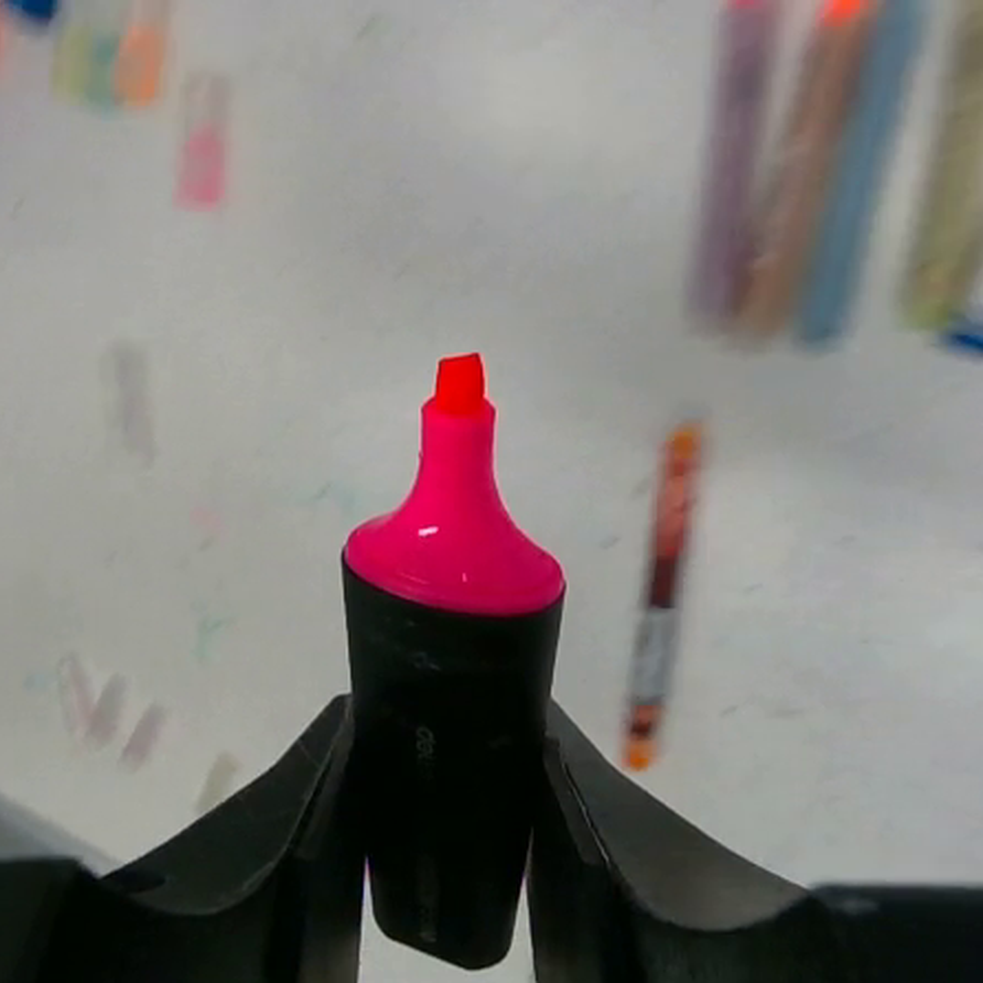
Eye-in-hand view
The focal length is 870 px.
**Tell me if the stubby black highlighter located at column 452, row 600 is wider than 1.2cm. True or false?**
True

**What depth would a depth sensor at the camera report for the stubby black highlighter located at column 452, row 600?**
9.8cm

